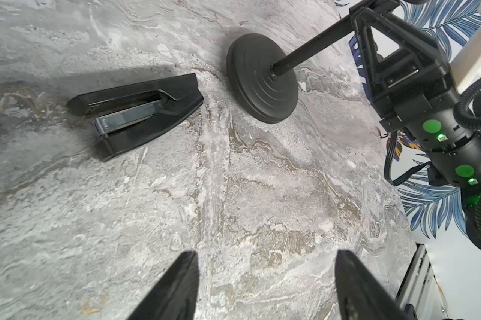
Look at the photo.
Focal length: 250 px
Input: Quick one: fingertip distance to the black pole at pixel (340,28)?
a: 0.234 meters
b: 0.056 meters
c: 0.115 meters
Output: a: 0.234 meters
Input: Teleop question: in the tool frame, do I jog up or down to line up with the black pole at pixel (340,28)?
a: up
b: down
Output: a: up
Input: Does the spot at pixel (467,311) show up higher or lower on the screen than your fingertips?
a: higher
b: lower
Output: b: lower
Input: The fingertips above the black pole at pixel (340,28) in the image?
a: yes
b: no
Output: b: no
